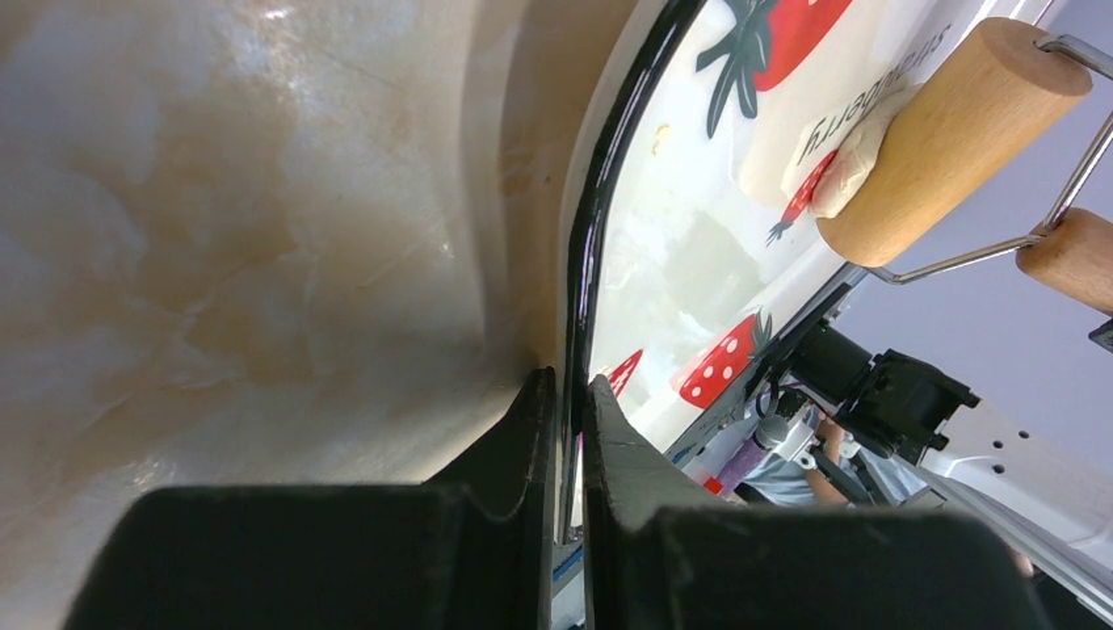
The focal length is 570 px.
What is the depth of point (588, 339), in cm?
13.0
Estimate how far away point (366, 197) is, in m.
0.07
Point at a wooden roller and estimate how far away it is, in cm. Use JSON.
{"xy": [1003, 88], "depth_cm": 18.1}
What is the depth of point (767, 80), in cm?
13.3
